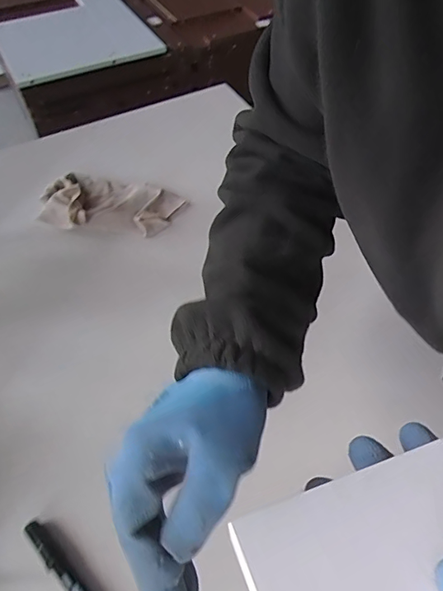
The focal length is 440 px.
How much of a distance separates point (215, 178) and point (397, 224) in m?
0.867

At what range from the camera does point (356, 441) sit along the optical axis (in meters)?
0.263

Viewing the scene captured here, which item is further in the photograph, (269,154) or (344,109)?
(269,154)

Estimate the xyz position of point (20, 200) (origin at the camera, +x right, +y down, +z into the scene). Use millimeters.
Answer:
(-399, -190, 876)

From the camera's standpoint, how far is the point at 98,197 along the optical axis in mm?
680

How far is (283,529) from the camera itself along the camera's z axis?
8.75 inches

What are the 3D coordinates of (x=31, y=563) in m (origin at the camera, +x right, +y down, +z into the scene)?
(-0.172, 0.244, 0.400)

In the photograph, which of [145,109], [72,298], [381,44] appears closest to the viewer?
[381,44]

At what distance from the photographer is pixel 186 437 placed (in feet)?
0.778

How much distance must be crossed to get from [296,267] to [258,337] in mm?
78

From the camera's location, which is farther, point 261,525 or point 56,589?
point 56,589

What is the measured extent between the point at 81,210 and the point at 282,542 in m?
0.535

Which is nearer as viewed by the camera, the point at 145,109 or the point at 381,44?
the point at 381,44

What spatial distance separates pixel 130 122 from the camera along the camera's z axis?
0.854 m

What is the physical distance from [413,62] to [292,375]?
0.184 m

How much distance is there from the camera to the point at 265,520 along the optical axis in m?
0.224

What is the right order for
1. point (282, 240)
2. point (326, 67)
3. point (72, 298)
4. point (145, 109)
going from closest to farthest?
1. point (326, 67)
2. point (282, 240)
3. point (72, 298)
4. point (145, 109)

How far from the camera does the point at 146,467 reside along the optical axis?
9.20 inches

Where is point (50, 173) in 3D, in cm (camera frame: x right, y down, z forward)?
(-33.5, -23.8, 86.1)

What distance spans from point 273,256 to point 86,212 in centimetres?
41.0

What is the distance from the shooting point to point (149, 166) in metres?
0.988

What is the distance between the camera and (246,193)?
0.337 meters
